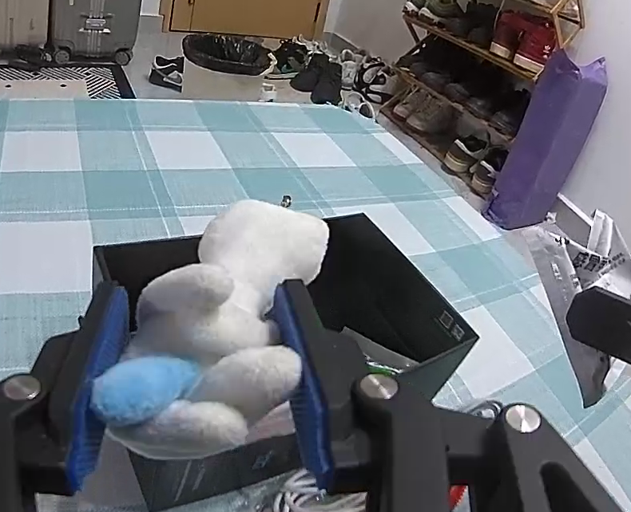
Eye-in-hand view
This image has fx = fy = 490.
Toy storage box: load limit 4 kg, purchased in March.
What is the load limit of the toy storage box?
The load limit of the toy storage box is 4 kg.
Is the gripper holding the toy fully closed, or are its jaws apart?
Jaws apart, gripping the toy
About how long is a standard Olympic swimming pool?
50 metres
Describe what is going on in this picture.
A gripper with blue-lined jaws is holding a white plush toy with a light blue patch over an open black box. The box sits on a table covered with a checked cloth. Behind the table are a bin, suitcases, and a lot of shoes on the floor and on a rack.
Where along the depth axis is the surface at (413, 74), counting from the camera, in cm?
Depth: 176.4cm.
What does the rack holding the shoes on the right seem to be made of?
It seems to be made of wood or bamboo.
